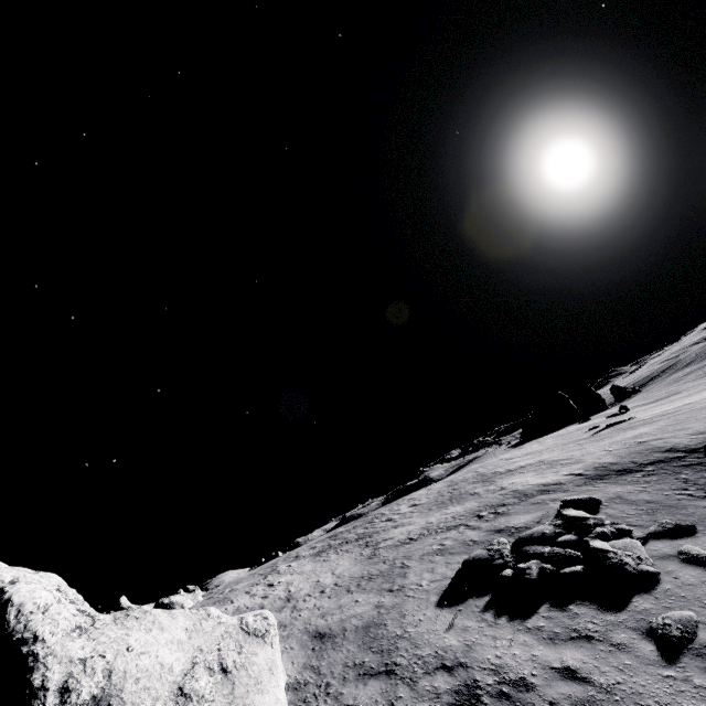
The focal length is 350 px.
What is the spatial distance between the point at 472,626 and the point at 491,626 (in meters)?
0.45

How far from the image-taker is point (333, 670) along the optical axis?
8.73 metres

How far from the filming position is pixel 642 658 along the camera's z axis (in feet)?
20.9

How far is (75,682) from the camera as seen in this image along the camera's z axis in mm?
4918

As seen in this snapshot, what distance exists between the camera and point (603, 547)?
9555 mm

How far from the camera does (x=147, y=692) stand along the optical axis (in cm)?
527

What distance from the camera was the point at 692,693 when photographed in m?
5.49

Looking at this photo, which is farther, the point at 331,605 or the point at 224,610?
the point at 224,610

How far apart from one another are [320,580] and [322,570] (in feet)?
5.95

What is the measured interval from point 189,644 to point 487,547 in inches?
362

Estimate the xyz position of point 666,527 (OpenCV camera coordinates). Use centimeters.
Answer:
(899, 501, 1012)

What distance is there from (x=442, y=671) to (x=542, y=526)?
6318 millimetres

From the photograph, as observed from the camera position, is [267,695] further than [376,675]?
No

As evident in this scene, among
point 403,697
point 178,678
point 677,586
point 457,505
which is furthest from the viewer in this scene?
point 457,505

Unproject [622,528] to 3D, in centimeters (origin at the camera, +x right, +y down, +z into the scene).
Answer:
(822, 536, 1076)

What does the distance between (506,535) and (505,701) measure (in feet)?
25.5

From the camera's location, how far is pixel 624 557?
8.95 metres

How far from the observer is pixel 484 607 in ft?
30.3

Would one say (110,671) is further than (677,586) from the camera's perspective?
No

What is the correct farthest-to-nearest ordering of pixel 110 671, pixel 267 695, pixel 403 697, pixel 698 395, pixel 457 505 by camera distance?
pixel 698 395 > pixel 457 505 > pixel 403 697 > pixel 267 695 > pixel 110 671

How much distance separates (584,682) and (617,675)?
0.57 meters

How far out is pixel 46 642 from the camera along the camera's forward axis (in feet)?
16.7

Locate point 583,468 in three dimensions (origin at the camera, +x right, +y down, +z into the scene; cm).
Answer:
(1247, 625, 1914)
